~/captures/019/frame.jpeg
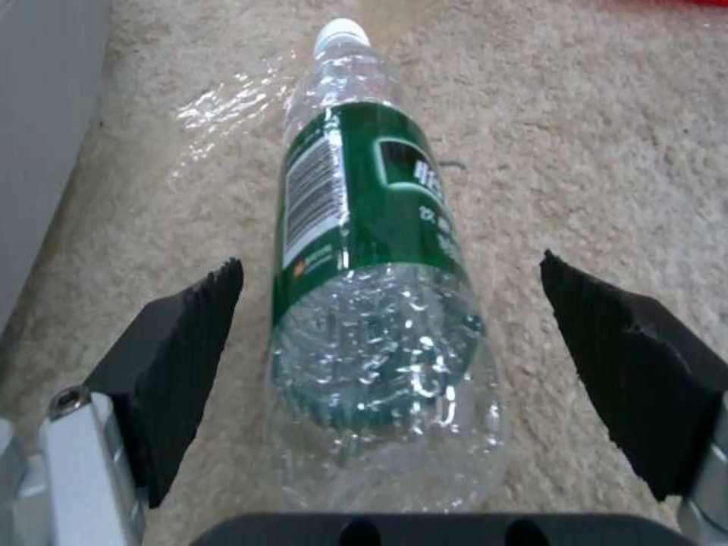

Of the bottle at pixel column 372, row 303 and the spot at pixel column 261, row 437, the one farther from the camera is the spot at pixel column 261, row 437.
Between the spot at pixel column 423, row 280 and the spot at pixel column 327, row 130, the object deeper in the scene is the spot at pixel column 327, row 130.
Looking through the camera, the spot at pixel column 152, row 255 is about seven inches away.
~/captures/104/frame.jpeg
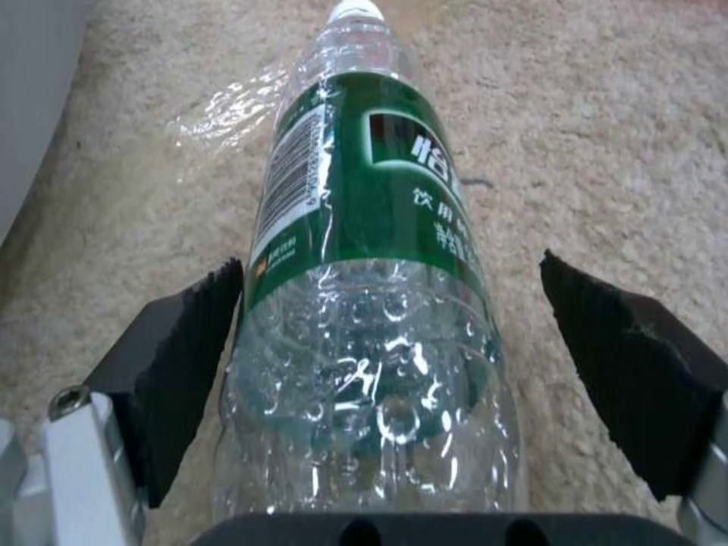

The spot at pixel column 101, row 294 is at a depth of six inches.
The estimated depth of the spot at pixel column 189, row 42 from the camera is nine inches.
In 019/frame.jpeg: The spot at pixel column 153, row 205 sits seven inches from the camera.
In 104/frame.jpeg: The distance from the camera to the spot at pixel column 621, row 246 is six inches.
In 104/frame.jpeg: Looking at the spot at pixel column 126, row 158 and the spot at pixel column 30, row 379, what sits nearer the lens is the spot at pixel column 30, row 379.
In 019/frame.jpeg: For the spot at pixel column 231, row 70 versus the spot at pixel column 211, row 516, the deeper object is the spot at pixel column 231, row 70.
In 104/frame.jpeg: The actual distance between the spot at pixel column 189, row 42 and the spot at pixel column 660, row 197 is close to ten inches.
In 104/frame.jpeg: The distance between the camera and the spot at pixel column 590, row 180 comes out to seven inches.
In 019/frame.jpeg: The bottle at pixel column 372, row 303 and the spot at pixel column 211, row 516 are three inches apart.
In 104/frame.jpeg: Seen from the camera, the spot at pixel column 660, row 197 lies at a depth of six inches.
